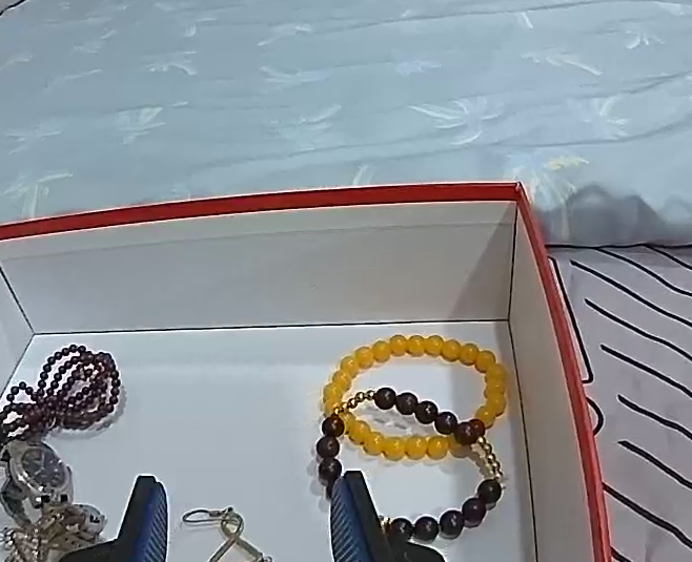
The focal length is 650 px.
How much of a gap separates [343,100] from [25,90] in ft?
0.87

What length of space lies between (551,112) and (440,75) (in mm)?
82

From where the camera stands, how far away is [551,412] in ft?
0.58

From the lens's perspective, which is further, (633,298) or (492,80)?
(492,80)

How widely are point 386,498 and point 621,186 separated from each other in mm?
175

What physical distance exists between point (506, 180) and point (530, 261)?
3.11 inches

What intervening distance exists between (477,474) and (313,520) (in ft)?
0.19

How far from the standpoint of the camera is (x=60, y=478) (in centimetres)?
21.3

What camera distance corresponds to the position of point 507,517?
0.20 m

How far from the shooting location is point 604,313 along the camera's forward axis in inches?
10.27

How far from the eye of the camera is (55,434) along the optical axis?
0.24 m

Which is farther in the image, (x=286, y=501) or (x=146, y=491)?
(x=286, y=501)

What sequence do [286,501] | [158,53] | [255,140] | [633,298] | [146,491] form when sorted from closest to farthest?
[146,491] < [286,501] < [633,298] < [255,140] < [158,53]

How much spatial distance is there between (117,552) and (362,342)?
17.9cm

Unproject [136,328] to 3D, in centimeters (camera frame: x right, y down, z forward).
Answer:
(-9.3, 2.1, 27.9)

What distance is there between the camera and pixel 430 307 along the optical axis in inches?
10.31

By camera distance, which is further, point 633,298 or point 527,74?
point 527,74

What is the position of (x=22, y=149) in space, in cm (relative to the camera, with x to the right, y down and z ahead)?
(-19.9, -8.6, 36.8)

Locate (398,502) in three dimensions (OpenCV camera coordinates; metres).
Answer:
(0.018, 0.071, 0.203)

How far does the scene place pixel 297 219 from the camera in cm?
24.3

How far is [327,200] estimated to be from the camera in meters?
0.24

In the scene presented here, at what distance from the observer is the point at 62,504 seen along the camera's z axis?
20.4cm

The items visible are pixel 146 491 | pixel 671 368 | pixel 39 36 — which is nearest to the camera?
pixel 146 491
